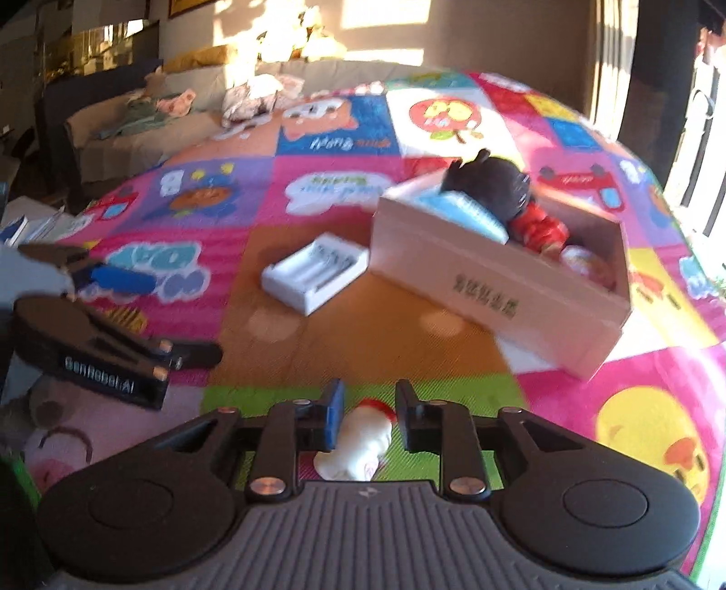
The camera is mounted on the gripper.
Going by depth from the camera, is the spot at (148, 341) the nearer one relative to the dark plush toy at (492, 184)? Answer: yes
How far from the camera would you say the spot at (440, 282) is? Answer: 0.249 m
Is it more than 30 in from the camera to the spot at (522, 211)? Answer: no
